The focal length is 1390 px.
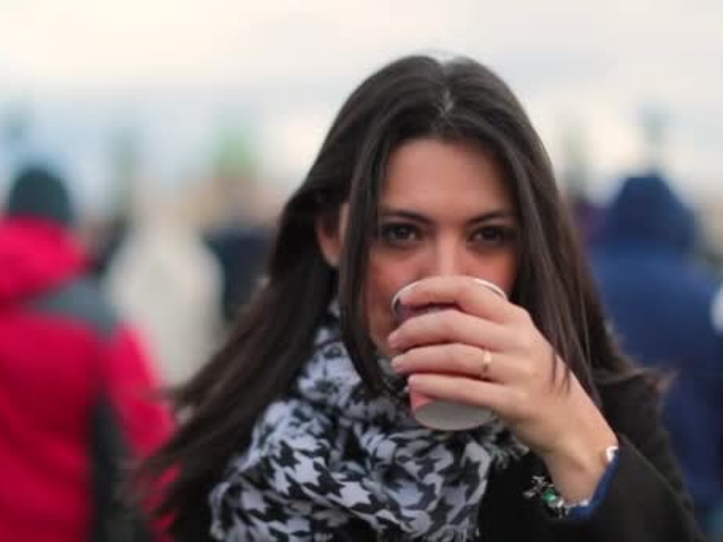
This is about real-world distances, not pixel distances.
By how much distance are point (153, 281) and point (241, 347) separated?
5.79 m

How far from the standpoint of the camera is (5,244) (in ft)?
14.1

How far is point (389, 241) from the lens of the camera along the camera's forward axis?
1.97 metres

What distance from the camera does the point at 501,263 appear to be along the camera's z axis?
195 centimetres

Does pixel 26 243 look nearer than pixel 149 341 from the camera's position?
Yes

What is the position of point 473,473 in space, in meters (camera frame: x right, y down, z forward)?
(0.16, 0.29, 1.98)

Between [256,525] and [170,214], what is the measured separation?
7679 millimetres

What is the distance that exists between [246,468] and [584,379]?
54cm

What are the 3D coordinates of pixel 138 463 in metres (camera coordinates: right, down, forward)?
(-0.41, 0.35, 2.53)

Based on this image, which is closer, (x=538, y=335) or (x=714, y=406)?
(x=538, y=335)

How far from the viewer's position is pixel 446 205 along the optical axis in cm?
193

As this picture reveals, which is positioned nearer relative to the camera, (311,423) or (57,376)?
(311,423)

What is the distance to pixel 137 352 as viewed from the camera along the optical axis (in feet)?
13.9

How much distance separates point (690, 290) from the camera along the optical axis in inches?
174

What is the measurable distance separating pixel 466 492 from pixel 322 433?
26 cm

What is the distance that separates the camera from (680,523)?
1879 mm

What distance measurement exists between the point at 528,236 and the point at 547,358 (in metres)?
0.29

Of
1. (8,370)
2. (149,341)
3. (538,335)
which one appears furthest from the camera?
(149,341)

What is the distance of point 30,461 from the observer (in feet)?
13.6

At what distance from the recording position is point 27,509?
4.15 meters

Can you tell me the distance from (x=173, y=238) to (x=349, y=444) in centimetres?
666

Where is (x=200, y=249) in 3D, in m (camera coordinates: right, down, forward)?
(-1.17, -0.16, 10.09)

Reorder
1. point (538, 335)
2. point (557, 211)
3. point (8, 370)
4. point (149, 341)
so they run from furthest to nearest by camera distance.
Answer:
point (149, 341), point (8, 370), point (557, 211), point (538, 335)
